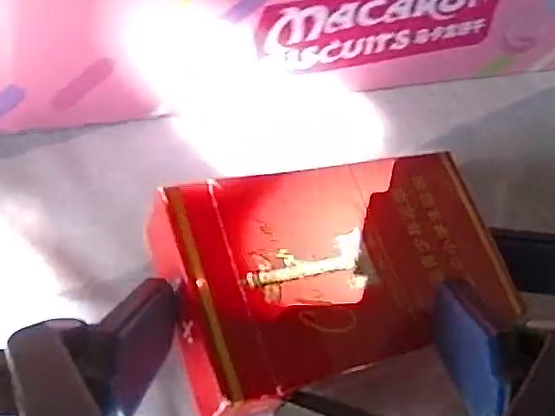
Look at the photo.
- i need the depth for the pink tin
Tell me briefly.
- Roughly 20.4 cm.
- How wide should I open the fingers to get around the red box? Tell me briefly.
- 4.9 cm
